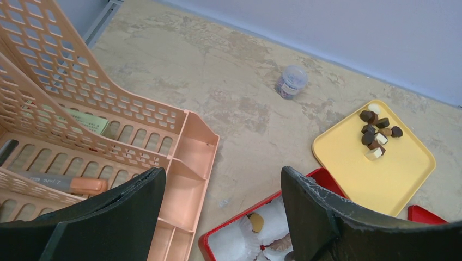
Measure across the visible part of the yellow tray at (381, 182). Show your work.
Real size ≈ 22.3 cm
Edges: (340, 122), (410, 197)
Size in pixels = √((410 − 340)² + (197 − 122)²) = 103 px
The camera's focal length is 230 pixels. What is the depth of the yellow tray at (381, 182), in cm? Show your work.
Depth = focal length × real size ÷ size in pixels = 230 × 22.3 ÷ 103 = 49.8 cm
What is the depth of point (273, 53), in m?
0.62
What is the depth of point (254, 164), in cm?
44.9
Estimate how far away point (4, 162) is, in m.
0.33
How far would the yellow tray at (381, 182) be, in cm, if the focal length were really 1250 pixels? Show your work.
Depth = focal length × real size ÷ size in pixels = 1250 × 22.3 ÷ 103 = 270.6 cm
